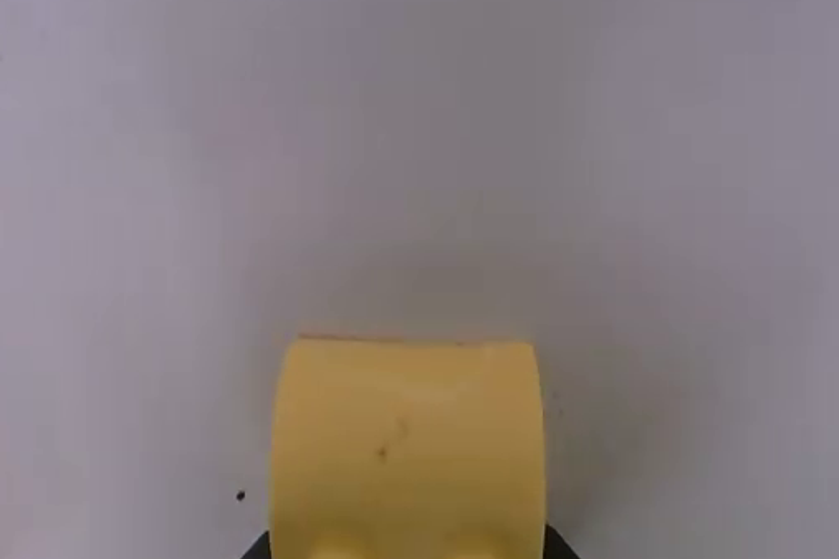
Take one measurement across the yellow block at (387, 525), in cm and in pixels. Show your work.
True span: about 3.1 cm
Edge pixels: (270, 525), (545, 525)
Apparent span = 545 - 270 = 275 px
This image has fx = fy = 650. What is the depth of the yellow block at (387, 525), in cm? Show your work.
Depth = focal length * true span / apparent span = 650 * 3.1 / 275 = 7.3 cm
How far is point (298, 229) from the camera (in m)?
0.083
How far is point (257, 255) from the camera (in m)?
0.085
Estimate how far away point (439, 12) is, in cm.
7.3
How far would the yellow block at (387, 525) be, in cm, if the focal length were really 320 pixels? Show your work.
Depth = focal length * true span / apparent span = 320 * 3.1 / 275 = 3.6 cm
